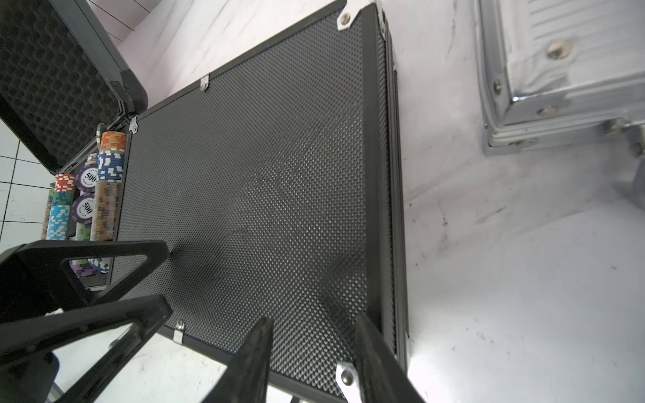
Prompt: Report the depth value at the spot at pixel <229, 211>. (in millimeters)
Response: about 163 millimetres

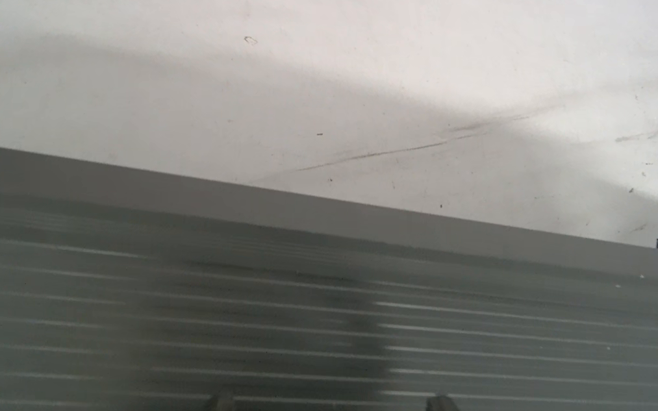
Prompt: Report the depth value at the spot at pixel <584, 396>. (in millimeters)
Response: about 154 millimetres

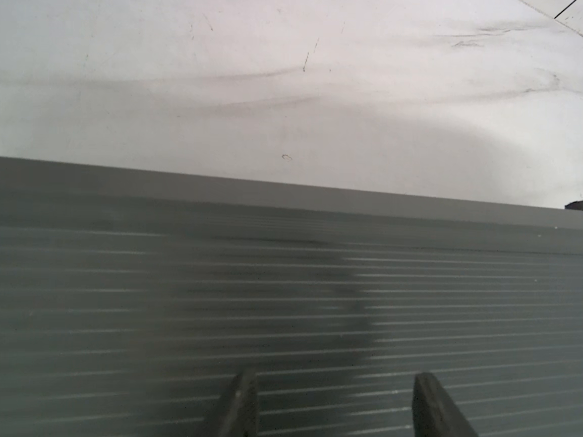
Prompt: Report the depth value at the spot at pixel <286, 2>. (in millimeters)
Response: about 238 millimetres

